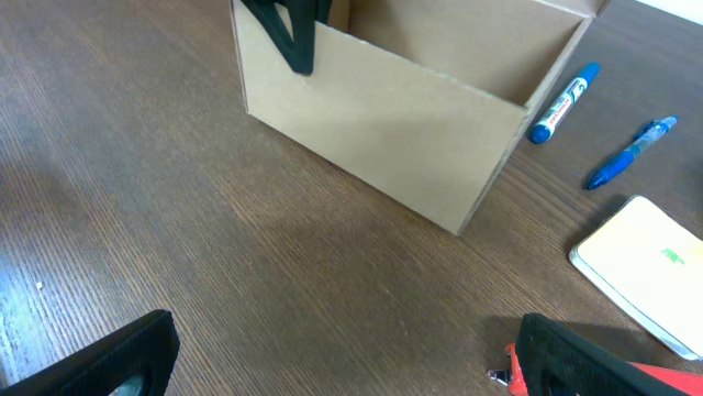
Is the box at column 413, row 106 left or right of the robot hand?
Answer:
It's right for the box at column 413, row 106.
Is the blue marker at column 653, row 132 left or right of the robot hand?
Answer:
It's right for the blue marker at column 653, row 132.
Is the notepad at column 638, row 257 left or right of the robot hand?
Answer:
It's right for the notepad at column 638, row 257.
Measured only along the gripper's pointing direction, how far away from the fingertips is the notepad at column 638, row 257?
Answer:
Something like 11.7cm.
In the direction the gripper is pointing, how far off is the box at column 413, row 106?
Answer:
Around 12.0cm forward.
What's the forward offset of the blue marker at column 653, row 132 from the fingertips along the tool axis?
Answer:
Estimated 22.9cm.
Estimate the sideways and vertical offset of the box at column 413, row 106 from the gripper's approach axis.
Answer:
It's 3.4cm right and 3.7cm up in the gripper's frame.
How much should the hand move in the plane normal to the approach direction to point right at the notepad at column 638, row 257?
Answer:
Shift 18.3cm right and 5.6cm down.
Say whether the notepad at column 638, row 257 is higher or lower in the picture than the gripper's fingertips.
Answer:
In the picture, the notepad at column 638, row 257 appears higher than the gripper's fingertips.
